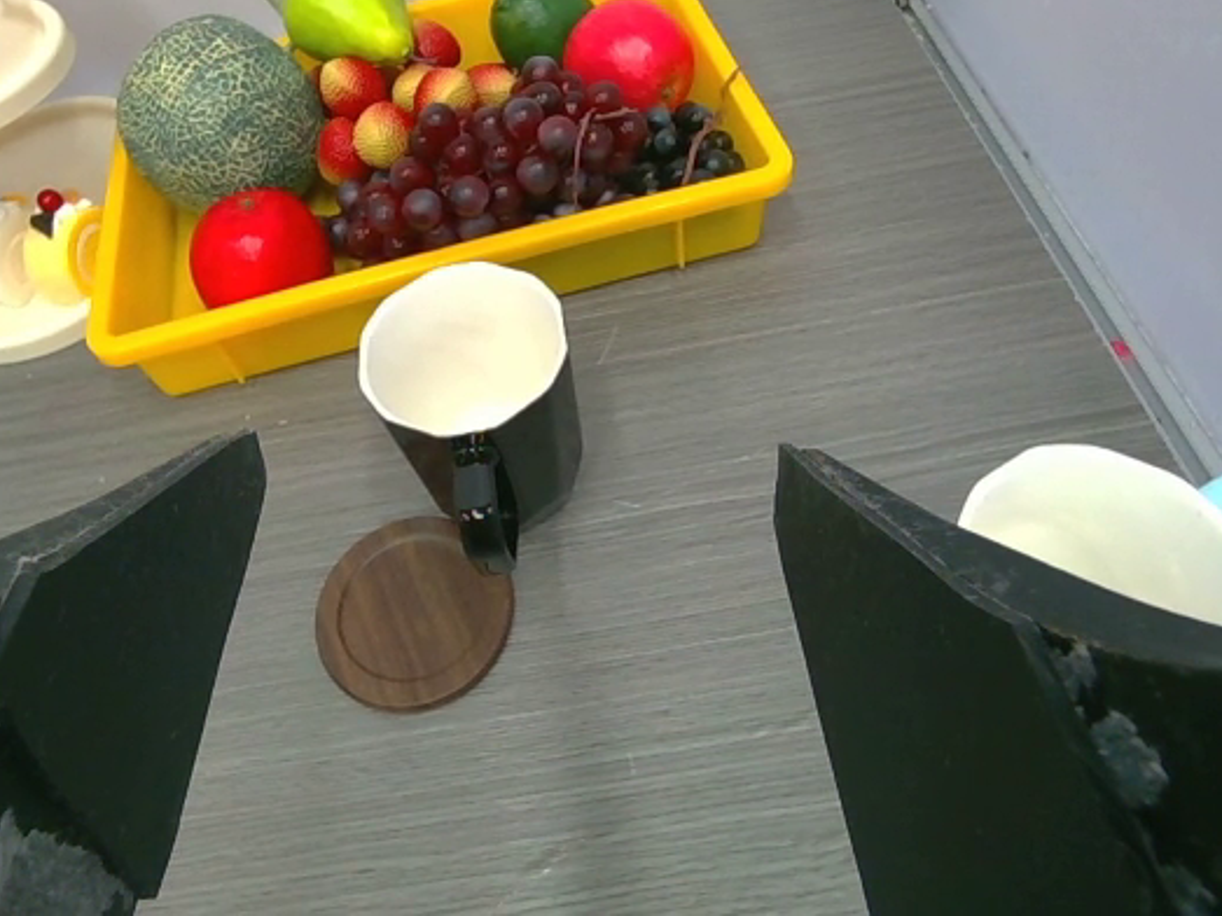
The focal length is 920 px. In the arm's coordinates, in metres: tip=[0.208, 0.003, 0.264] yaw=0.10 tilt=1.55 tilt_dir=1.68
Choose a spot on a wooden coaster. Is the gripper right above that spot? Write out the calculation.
Wooden coaster: pixel (414, 625)
Spot straight below the gripper: (642, 814)
Offset right in the image ≈ -0.094 m
Offset up in the image ≈ 0.078 m
Image right, in the arm's axes = (cos(yaw), sin(yaw)) = (cos(0.10), sin(0.10)) = (0.995, 0.100)
Image up, in the arm's axes = (-sin(yaw), cos(yaw)) = (-0.100, 0.995)
Move = offset right × image right + offset up × image up = -0.094 × (0.995, 0.100) + 0.078 × (-0.100, 0.995) = (-0.101, 0.068) m
Target = tip + move = (0.208, 0.003) + (-0.101, 0.068) = (0.107, 0.071) m
Distance to move = √((-0.101)² + 0.068²) = 0.122 m
Lined up (within 0.02 m)? 0.122 ≥ 0.02, so no
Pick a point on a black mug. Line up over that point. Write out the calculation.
Black mug: pixel (466, 368)
Spot straight below the gripper: (642, 814)
Offset right in the image ≈ -0.052 m
Offset up in the image ≈ 0.148 m
Image right, in the arm's axes = (cos(yaw), sin(yaw)) = (cos(0.10), sin(0.10)) = (0.995, 0.100)
Image up, in the arm's axes = (-sin(yaw), cos(yaw)) = (-0.100, 0.995)
Move = offset right × image right + offset up × image up = -0.052 × (0.995, 0.100) + 0.148 × (-0.100, 0.995) = (-0.067, 0.142) m
Target = tip + move = (0.208, 0.003) + (-0.067, 0.142) = (0.141, 0.145) m
Distance to move = √((-0.067)² + 0.142²) = 0.157 m
Already lined up (within 0.02 m)? 0.157 ≥ 0.02, so no
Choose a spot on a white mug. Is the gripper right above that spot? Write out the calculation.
White mug: pixel (1094, 512)
Spot straight below the gripper: (642, 814)
Offset right in the image ≈ 0.158 m
Offset up in the image ≈ 0.065 m
Image right, in the arm's axes = (cos(yaw), sin(yaw)) = (cos(0.10), sin(0.10)) = (0.995, 0.100)
Image up, in the arm's axes = (-sin(yaw), cos(yaw)) = (-0.100, 0.995)
Move = offset right × image right + offset up × image up = 0.158 × (0.995, 0.100) + 0.065 × (-0.100, 0.995) = (0.151, 0.080) m
Target = tip + move = (0.208, 0.003) + (0.151, 0.080) = (0.359, 0.083) m
Distance to move = √(0.151² + 0.080²) = 0.171 m
Lined up (within 0.02 m)? 0.171 ≥ 0.02, so no
